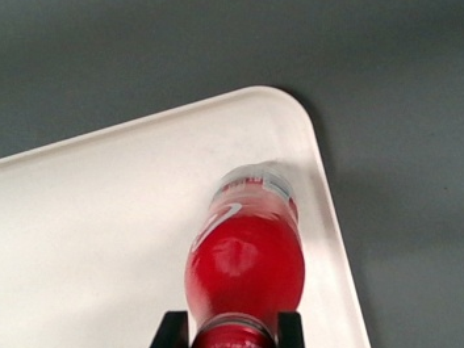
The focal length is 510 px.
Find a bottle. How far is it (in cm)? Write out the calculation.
Position in the image: (243, 277)
Edge pixels: (187, 297), (300, 297)
Apparent size = 300 - 187 = 113 px
Real size ≈ 4.1 cm
Depth = focal length × real size / apparent size = 510 × 4.1 / 113 = 18.5 cm
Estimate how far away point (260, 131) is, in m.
0.32
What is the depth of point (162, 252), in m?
0.34
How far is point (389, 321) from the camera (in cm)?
33.1
